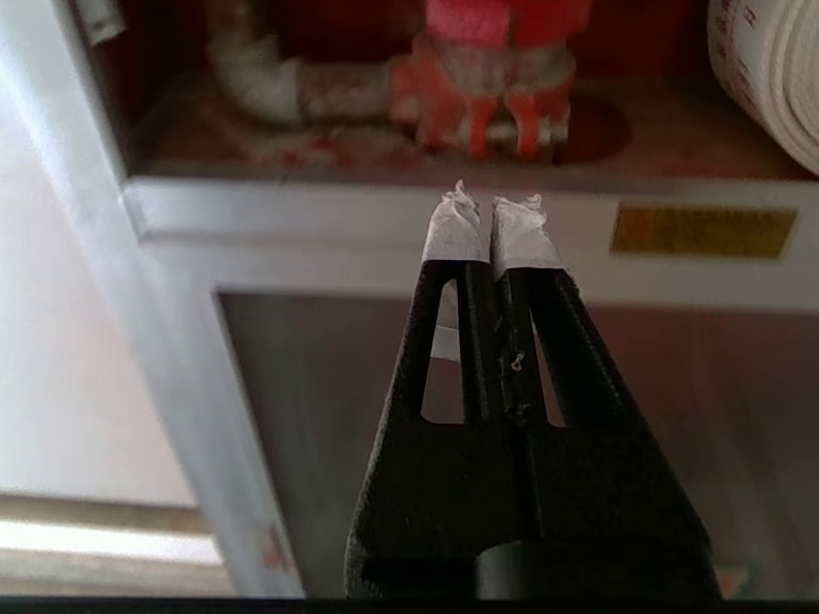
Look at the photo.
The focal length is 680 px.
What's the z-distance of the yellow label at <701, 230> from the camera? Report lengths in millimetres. 361 millimetres or so.
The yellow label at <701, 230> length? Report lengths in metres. It comes to about 0.093 metres.
